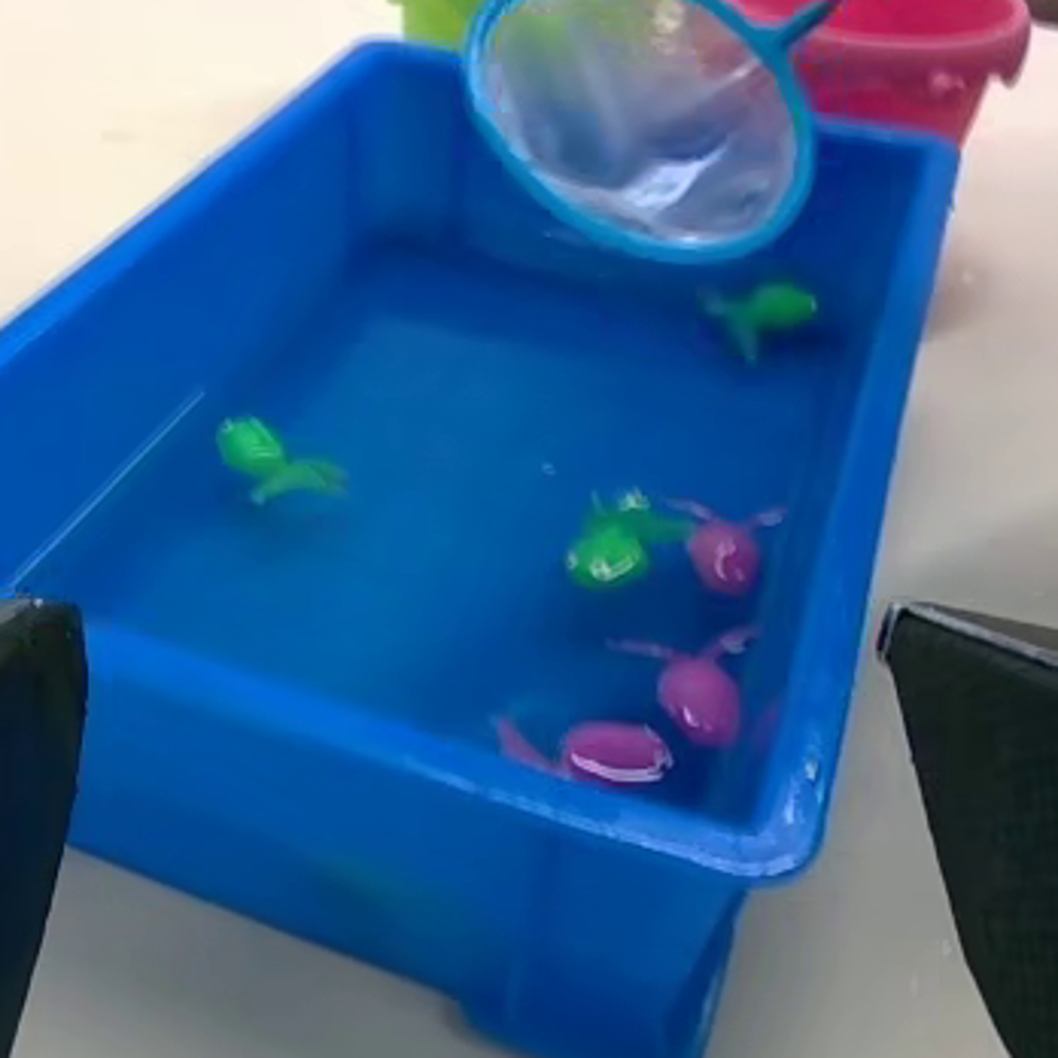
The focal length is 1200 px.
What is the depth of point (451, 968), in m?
0.232
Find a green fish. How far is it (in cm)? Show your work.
Position in the image: (773, 308)
Edges: (727, 329), (792, 284)
Apparent size = sqrt((792 - 727)^2 + (329 - 284)^2) = 79 px
Real size ≈ 2.4 cm
Depth = focal length * real size / apparent size = 1200 * 2.4 / 79 = 36.5 cm
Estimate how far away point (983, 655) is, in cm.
8.4
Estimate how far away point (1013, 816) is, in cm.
8.0
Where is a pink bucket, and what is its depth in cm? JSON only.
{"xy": [907, 56], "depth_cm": 37.4}
